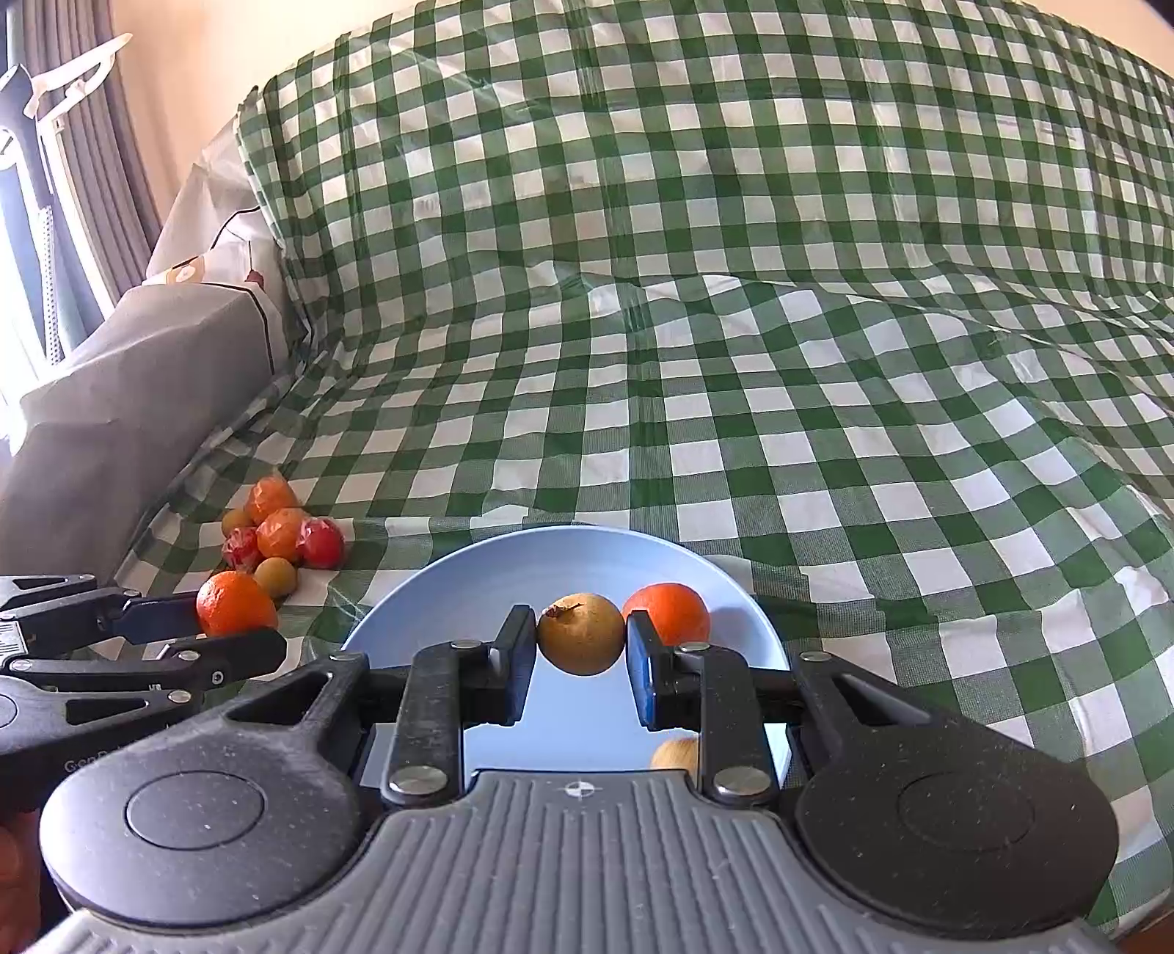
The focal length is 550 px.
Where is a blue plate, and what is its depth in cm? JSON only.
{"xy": [580, 723], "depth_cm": 22.3}
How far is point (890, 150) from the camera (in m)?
0.468
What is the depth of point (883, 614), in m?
0.237
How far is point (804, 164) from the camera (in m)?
0.498
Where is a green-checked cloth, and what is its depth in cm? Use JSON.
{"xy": [808, 293], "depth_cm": 45.5}
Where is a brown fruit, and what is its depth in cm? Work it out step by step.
Location: (580, 627)
Edge pixels: (581, 593), (581, 675)
Size in the image = 675 - 593 = 82 px
True size ≈ 2.3 cm
Depth = focal length * true size / size in the image = 550 * 2.3 / 82 = 15.4 cm
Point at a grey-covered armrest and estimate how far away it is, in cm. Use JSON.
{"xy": [181, 359], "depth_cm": 40.3}
